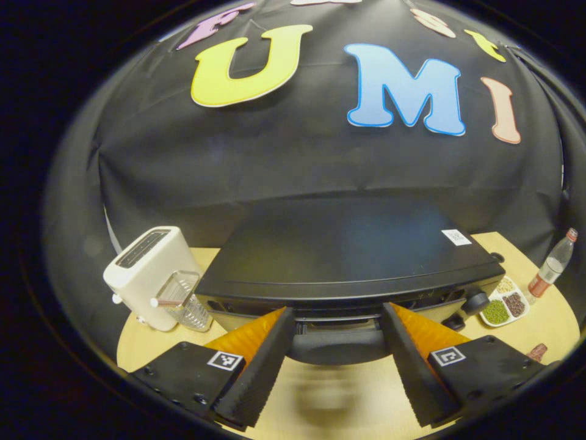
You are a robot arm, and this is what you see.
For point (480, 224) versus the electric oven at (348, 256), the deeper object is point (480, 224).
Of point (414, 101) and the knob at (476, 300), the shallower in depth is the knob at (476, 300).
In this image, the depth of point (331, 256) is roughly 0.193 m.
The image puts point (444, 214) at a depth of 0.240 m.
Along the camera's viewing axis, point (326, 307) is 0.147 m out.
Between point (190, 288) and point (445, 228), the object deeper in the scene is point (190, 288).
